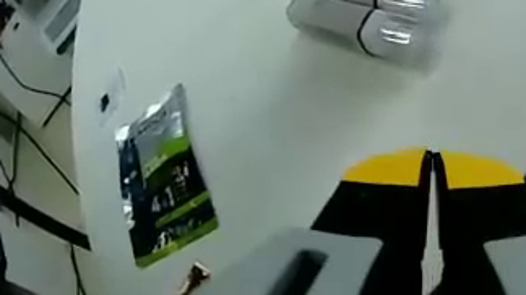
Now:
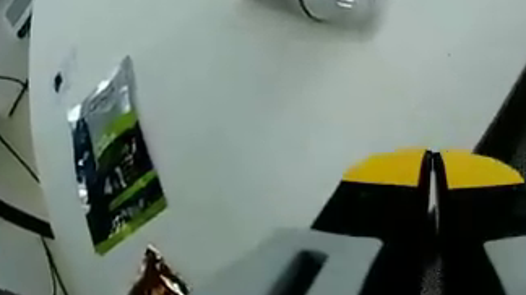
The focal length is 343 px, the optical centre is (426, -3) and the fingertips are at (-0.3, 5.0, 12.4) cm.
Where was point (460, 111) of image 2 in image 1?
[510, 141]
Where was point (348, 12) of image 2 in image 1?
[405, 48]
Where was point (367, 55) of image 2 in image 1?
[424, 91]
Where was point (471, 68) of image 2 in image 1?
[522, 102]
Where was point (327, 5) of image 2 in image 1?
[384, 42]
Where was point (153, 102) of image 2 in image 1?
[207, 129]
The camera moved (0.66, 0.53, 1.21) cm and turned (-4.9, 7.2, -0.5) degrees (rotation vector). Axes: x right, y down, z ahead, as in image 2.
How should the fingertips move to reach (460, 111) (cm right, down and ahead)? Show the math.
Same point in image 1: (510, 141)
Lens distortion: too large to triangulate
Depth by eye ≈ 18.4 cm
Right of the camera ≈ 1.9 cm
Down from the camera ≈ 6.4 cm
Offset = (right, down, depth) - fingertips = (1.9, 6.4, 18.4) - (-0.3, 5.0, 12.4) = (2.2, 1.4, 6.0) cm
Between the fingers? no
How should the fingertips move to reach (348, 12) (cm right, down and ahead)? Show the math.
Same point in image 1: (405, 48)
Lens distortion: too large to triangulate
Depth by eye ≈ 21.9 cm
Right of the camera = (x - centre x) · depth / focal length = (348 - 426) · 21.9 / 343 = -5.0 cm
Down from the camera = (y - centre y) · depth / focal length = (12 - (-3)) · 21.9 / 343 = 1.0 cm
Offset = (right, down, depth) - fingertips = (-5.0, 1.0, 21.9) - (-0.3, 5.0, 12.4) = (-4.7, -4.0, 9.5) cm
Between the fingers? no
